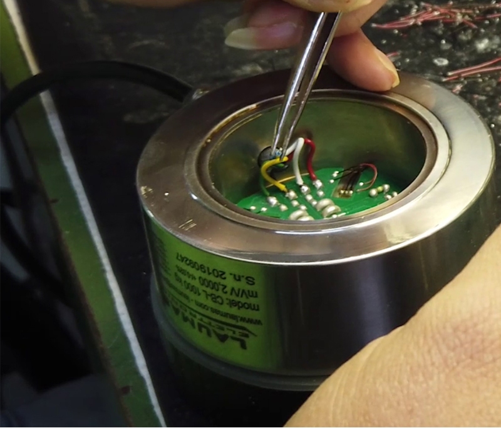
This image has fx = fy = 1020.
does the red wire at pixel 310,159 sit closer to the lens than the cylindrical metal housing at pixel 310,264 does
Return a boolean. false
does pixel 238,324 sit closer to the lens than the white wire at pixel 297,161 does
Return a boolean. true
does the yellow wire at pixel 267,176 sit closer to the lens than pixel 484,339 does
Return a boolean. false
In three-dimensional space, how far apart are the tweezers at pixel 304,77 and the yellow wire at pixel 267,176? 3 centimetres
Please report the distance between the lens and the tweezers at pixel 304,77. 25 centimetres
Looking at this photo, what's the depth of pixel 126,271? 28 centimetres
